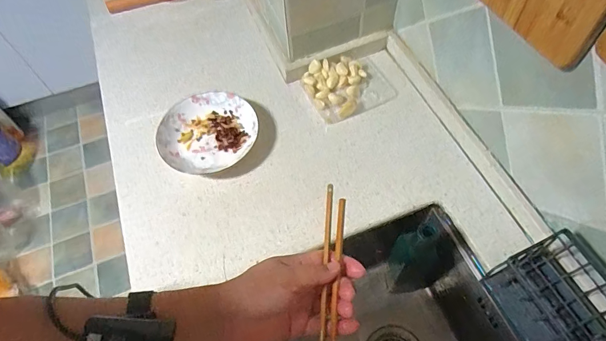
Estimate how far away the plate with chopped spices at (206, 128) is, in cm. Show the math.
Endpoints: (155, 133), (258, 133)
Real size ≈ 18.3 cm
Size in pixels = 258 - 155 = 103 px
Focal length ≈ 380 px
Distance = focal length · real size / size in pixels = 380 · 18.3 / 103 = 67.5 cm
